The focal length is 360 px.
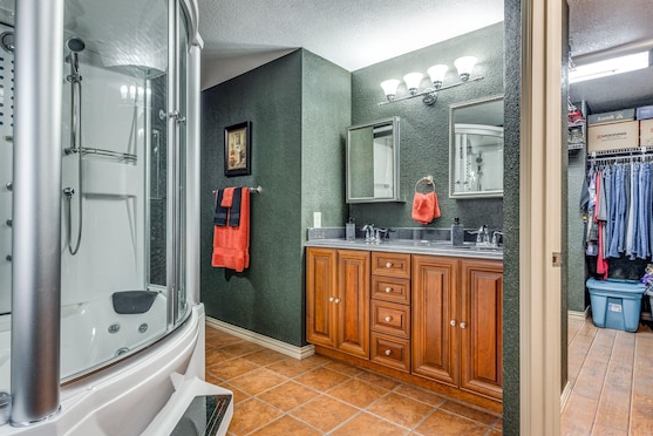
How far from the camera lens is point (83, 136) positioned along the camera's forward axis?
82.3 inches

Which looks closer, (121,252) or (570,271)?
(121,252)

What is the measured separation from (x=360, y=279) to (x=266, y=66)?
1986 millimetres

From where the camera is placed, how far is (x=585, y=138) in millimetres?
3639

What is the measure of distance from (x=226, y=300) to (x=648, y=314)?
419 cm

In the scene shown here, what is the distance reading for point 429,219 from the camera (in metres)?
2.60

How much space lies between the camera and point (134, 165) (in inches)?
86.4

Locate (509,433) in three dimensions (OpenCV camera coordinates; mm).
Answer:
(762, 894, 1453)

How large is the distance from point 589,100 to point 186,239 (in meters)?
4.12

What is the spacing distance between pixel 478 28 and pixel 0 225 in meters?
3.00

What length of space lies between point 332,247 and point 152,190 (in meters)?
1.21

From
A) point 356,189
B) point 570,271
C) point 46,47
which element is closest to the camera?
point 46,47

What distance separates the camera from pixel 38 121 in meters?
0.89

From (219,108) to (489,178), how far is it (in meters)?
2.58

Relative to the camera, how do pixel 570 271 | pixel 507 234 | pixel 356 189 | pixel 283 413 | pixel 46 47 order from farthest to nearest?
pixel 570 271 → pixel 356 189 → pixel 283 413 → pixel 507 234 → pixel 46 47

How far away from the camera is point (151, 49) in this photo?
2013 mm

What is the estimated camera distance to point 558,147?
1.30 metres

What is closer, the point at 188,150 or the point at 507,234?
the point at 507,234

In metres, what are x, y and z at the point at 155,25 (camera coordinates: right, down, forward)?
(-0.88, -1.00, 1.93)

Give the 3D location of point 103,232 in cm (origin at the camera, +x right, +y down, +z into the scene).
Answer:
(-128, 9, 216)

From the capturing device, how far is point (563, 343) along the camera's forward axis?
1.99m

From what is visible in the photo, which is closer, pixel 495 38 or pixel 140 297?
pixel 140 297

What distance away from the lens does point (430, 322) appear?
6.86 ft
